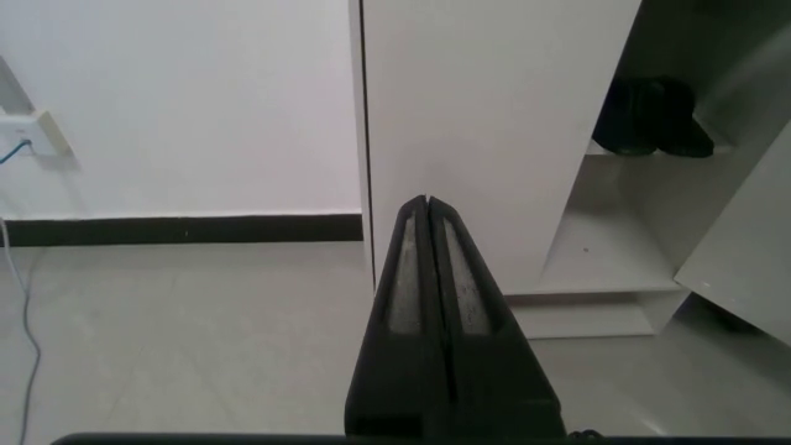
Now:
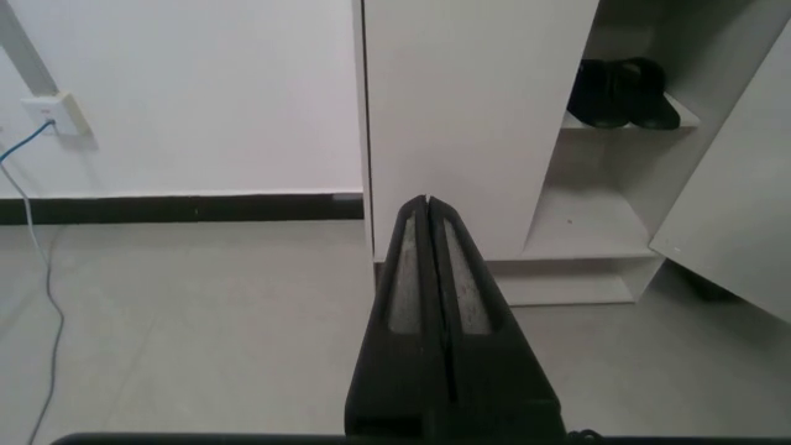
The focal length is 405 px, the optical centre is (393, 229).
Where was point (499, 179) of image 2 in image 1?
[515, 213]
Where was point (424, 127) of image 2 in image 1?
[432, 159]
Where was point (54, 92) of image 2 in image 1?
[30, 110]
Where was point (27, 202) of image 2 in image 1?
[4, 225]
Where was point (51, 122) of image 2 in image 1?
[26, 143]
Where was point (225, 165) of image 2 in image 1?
[216, 185]
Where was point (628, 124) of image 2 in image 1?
[656, 151]
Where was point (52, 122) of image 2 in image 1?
[28, 143]
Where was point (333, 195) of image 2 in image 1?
[332, 216]
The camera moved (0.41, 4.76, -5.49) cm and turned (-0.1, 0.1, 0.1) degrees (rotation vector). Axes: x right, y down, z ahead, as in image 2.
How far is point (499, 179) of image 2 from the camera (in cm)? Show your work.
Match in image 1: (515, 213)
Lens distortion: small
With the camera's turn undone = (515, 213) rotated by (0.1, -0.1, -0.1) degrees = (514, 212)
Parallax in y = 212 − 179 = 33 px
Pixels from centre = 212 − 229 = -17 px
Depth = (focal length × move down − pixels from centre × move ahead) / parallax = (405 × 4.76 − (-17) × (-5.49)) / 33 = (1927.8 − 93.33) / 33 = 1834.47 / 33 = 55.6 cm
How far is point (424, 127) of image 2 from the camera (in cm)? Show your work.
Match in image 1: (432, 159)
Lens distortion: small
With the camera's turn undone = (432, 159) rotated by (0.1, -0.1, -0.1) degrees = (431, 158)
Parallax in y = 158 − 127 = 31 px
Pixels from centre = 158 − 229 = -71 px
Depth = (focal length × move down − pixels from centre × move ahead) / parallax = (405 × 4.76 − (-71) × (-5.49)) / 31 = (1927.8 − 389.79) / 31 = 1538.01 / 31 = 49.6 cm
